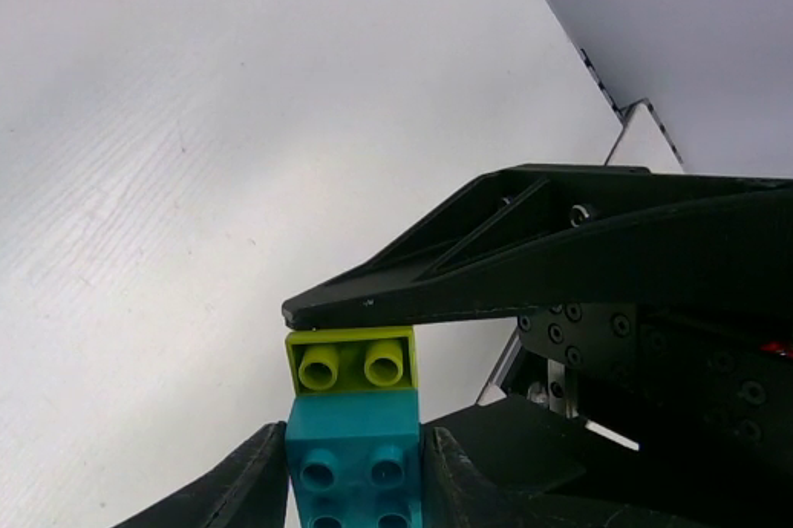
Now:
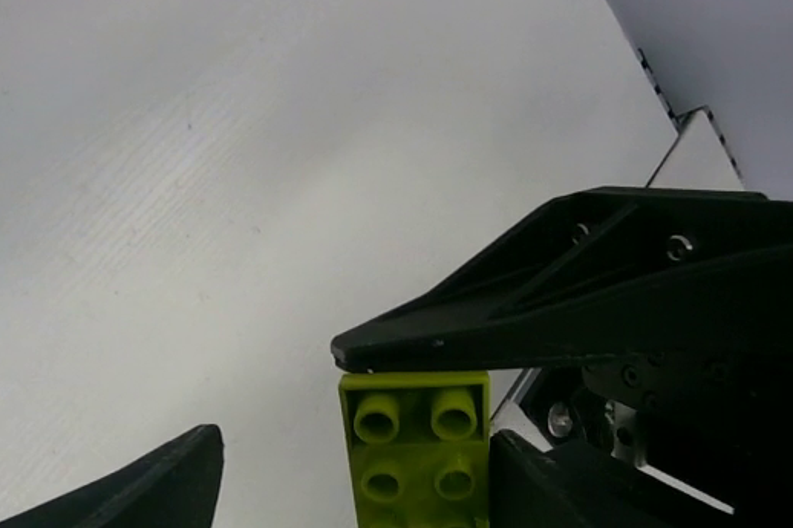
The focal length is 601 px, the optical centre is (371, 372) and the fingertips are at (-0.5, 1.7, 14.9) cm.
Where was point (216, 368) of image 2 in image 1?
[226, 373]
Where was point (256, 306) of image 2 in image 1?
[257, 313]
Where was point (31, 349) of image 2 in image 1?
[56, 369]
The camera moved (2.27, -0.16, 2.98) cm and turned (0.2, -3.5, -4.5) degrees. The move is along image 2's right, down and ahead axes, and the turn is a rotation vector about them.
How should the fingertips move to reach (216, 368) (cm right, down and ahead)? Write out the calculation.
In image 1: (226, 373)
Lens distortion: small
With the camera's turn undone = (226, 373) rotated by (-0.2, 3.5, 4.5) degrees = (265, 365)
Parallax in x = 265 - 216 = 49 px
Pixels from centre = 265 - 371 = -106 px
Depth = (focal length × move right - pixels from centre × move ahead) / parallax = (601 × 2.27 - (-106) × 2.98) / 49 = (1364.27 - (-315.88)) / 49 = 1680.15 / 49 = 34.3 cm
Right of the camera = (x - centre x) × depth / focal length = (216 - 371) × 34.3 / 601 = -8.8 cm
Down from the camera = (y - centre y) × depth / focal length = (368 - 372) × 34.3 / 601 = -0.2 cm
Offset = (right, down, depth) - fingertips = (-8.8, -0.2, 34.3) - (-0.5, 1.7, 14.9) = (-8.3, -1.9, 19.4) cm
Between the fingers? no
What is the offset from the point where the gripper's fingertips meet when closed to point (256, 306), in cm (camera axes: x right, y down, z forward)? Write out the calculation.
In image 1: (257, 313)
Lens distortion: small
With the camera's turn undone = (257, 313) rotated by (-0.2, 3.5, 4.5) degrees = (299, 308)
Parallax in x = 299 - 256 = 43 px
Pixels from centre = 299 - 371 = -72 px
Depth = (focal length × move right - pixels from centre × move ahead) / parallax = (601 × 2.27 - (-72) × 2.98) / 43 = (1364.27 - (-214.56)) / 43 = 1578.83 / 43 = 36.7 cm
Right of the camera = (x - centre x) × depth / focal length = (256 - 371) × 36.7 / 601 = -7.0 cm
Down from the camera = (y - centre y) × depth / focal length = (306 - 372) × 36.7 / 601 = -4.0 cm
Offset = (right, down, depth) - fingertips = (-7.0, -4.0, 36.7) - (-0.5, 1.7, 14.9) = (-6.5, -5.7, 21.8) cm
Between the fingers? no
